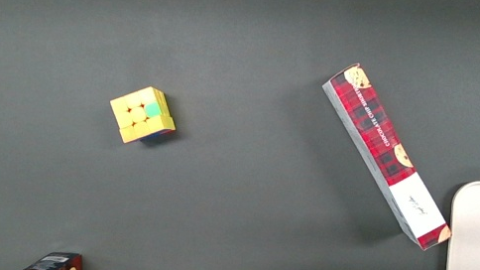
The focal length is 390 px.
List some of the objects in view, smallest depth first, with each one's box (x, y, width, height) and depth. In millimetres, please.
1. red plaid cookie box: [323, 64, 127, 185]; 444 mm
2. yellow puzzle cube: [110, 86, 66, 57]; 486 mm

